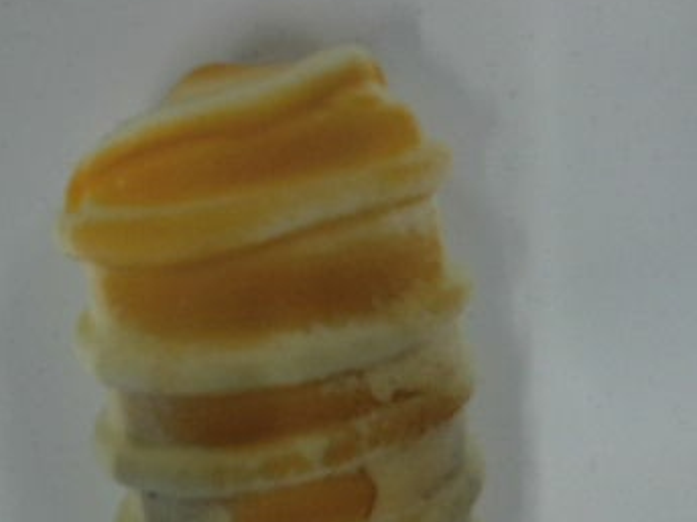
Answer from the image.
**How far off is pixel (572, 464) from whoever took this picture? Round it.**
20 centimeters

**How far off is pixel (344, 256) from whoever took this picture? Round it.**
14 centimeters

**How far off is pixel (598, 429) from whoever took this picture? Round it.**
20 centimeters

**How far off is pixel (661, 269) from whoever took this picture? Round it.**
19 centimeters

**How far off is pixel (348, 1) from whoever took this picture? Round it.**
17 centimeters

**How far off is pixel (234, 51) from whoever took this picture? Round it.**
17 centimeters

